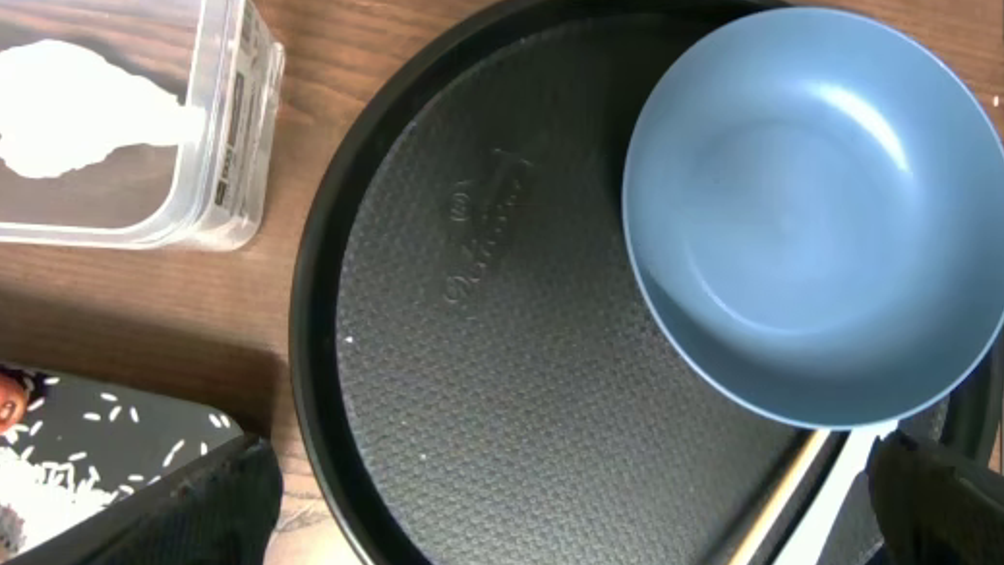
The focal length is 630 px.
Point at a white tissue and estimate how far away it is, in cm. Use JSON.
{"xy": [66, 107], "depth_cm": 27.4}
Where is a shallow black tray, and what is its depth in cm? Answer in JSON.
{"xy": [407, 345], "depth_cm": 30.7}
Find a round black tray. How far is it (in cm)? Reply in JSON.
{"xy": [699, 0], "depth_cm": 33.8}
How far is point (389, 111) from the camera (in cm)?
30.7
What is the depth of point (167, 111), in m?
0.29
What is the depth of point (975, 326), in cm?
30.2
